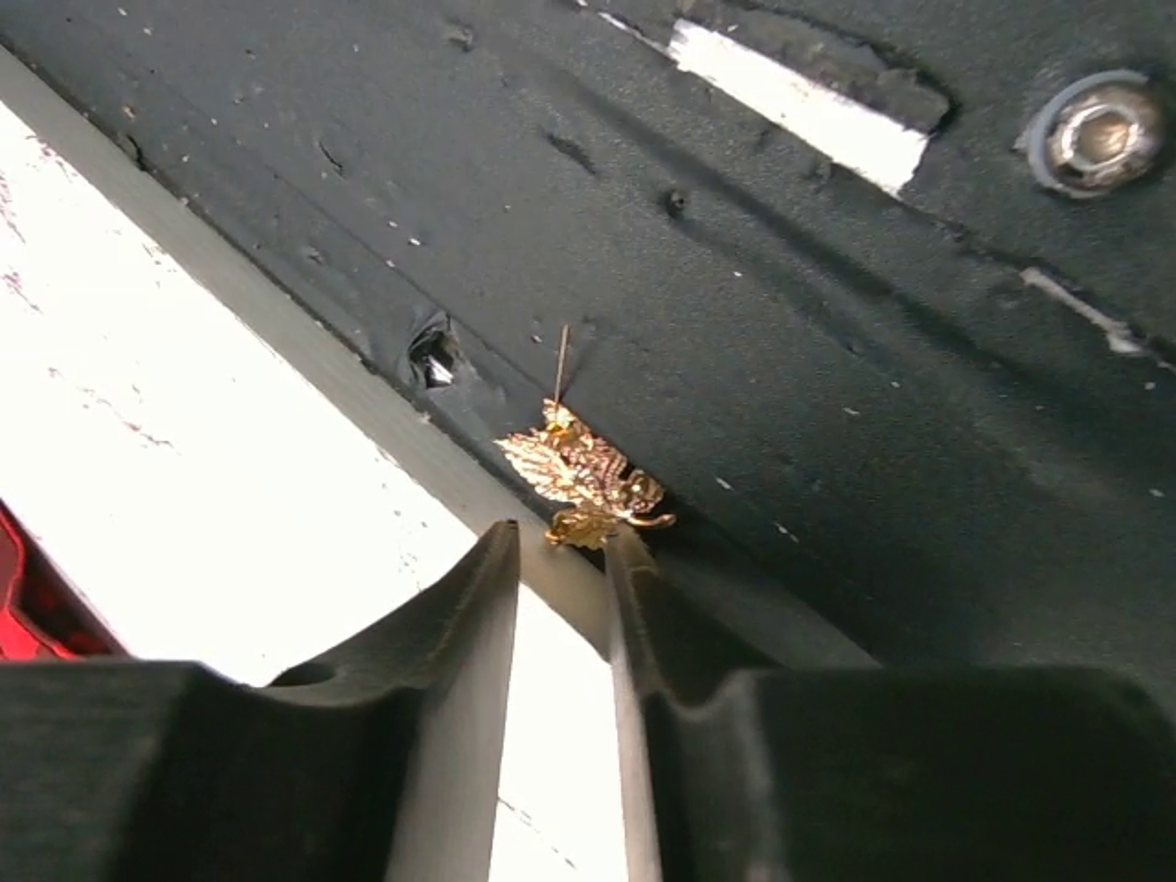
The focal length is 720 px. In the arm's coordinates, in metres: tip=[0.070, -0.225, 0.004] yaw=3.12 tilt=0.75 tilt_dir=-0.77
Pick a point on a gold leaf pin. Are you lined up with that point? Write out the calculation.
Gold leaf pin: at (565, 460)
Spot straight below the gripper: (571, 534)
Offset right in the image ≈ 0.001 m
Offset up in the image ≈ 0.018 m
Image right, in the arm's axes = (cos(yaw), sin(yaw)) = (cos(3.12), sin(3.12)) = (-1.000, 0.022)
Image up, in the arm's axes = (-sin(yaw), cos(yaw)) = (-0.022, -1.000)
Move = offset right × image right + offset up × image up = 0.001 × (-1.000, 0.022) + 0.018 × (-0.022, -1.000) = (-0.001, -0.018) m
New position = tip + move = (0.070, -0.225) + (-0.001, -0.018) = (0.069, -0.243) m
Distance to move = √((-0.001)² + (-0.018)²) = 0.018 m
Lined up (within 0.02 m)? 0.018 < 0.02, so yes
